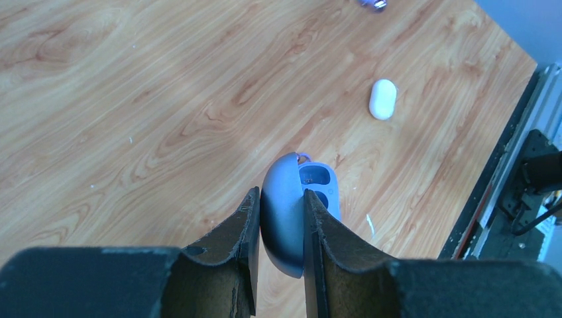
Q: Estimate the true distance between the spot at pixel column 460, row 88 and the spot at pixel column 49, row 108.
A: 0.623 meters
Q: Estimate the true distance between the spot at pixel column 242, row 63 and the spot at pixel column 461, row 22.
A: 0.469 meters
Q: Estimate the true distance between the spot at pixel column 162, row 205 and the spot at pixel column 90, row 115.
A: 0.133 meters
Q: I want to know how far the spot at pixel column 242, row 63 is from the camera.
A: 0.402 meters
